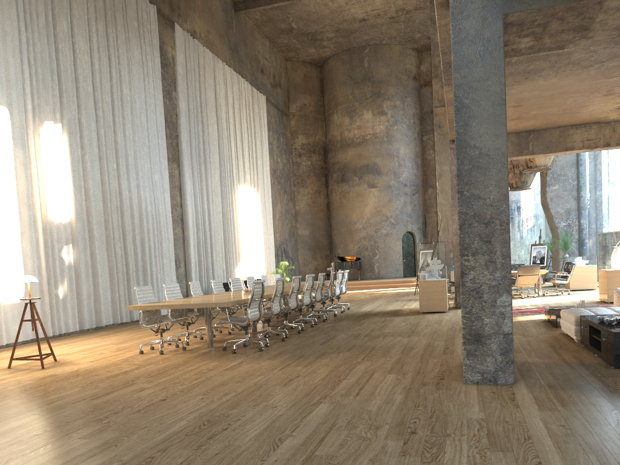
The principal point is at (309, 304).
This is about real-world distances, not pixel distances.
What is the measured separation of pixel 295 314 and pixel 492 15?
931 cm

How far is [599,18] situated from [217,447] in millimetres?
4953

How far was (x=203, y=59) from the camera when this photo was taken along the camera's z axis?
17.6 meters

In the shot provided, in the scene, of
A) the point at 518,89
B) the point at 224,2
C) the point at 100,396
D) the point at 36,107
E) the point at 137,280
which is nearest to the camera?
the point at 100,396

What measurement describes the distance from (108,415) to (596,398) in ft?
13.3

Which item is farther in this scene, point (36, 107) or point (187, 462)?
point (36, 107)

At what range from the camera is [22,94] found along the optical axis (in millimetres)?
10219

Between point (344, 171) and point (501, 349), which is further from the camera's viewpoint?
point (344, 171)

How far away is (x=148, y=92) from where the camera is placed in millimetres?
14423

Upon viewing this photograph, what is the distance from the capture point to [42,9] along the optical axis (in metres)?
10.8

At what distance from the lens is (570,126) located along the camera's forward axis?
11.4m

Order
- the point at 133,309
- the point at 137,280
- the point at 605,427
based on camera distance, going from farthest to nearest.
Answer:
the point at 137,280 > the point at 133,309 > the point at 605,427

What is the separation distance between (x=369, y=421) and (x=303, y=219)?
79.2 ft

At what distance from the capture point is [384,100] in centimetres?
2564

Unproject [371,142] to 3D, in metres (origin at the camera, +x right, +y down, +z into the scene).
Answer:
(2.98, -7.86, 25.82)

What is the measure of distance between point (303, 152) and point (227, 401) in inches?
950

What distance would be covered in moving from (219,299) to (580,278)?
39.5 ft

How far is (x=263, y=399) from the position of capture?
15.9ft

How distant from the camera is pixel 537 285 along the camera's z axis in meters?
14.5

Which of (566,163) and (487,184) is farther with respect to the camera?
(566,163)

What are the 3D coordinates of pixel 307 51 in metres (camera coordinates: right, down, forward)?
(-0.10, -12.27, 25.84)

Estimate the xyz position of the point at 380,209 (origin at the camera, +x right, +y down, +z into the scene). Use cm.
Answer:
(345, -463, 2601)

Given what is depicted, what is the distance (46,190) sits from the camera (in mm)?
10757
